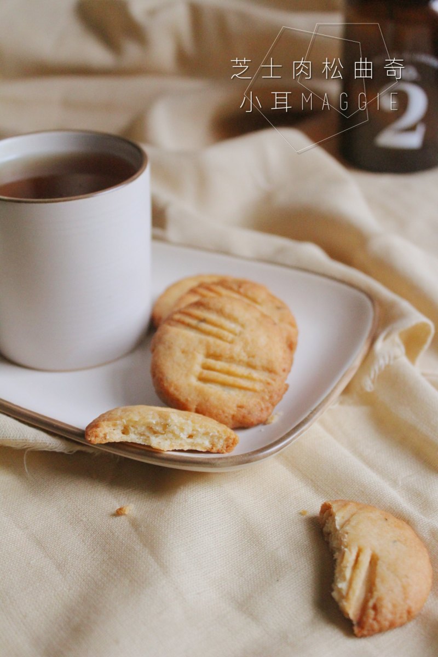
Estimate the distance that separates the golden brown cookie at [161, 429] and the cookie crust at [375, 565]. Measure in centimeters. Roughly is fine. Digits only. 10
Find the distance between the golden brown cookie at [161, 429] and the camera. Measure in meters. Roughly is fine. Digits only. 0.41
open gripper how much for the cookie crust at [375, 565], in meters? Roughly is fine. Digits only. 0.04
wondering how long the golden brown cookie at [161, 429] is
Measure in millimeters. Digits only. 58
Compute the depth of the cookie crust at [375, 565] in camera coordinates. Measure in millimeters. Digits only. 382
